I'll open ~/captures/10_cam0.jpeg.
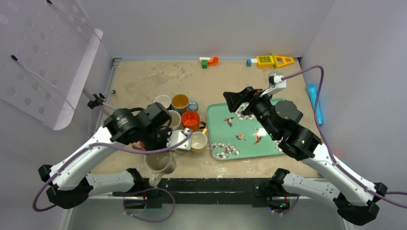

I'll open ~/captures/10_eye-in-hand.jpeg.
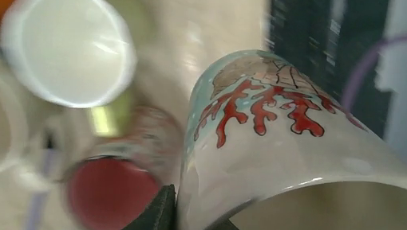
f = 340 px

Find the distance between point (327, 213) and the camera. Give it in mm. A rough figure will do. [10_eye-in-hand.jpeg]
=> 166 millimeters
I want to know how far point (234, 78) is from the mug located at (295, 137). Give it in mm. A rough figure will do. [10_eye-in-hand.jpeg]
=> 68 millimeters
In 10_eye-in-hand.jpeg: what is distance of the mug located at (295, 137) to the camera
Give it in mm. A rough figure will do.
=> 102 millimeters
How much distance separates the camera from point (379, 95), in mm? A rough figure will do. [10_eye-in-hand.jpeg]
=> 340 millimeters
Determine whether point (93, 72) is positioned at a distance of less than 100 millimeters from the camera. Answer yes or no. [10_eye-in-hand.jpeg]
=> No
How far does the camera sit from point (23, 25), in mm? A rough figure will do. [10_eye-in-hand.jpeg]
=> 234 millimeters
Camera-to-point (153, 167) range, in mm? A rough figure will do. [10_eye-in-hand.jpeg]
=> 270 millimeters
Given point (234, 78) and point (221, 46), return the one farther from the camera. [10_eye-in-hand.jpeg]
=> Point (221, 46)
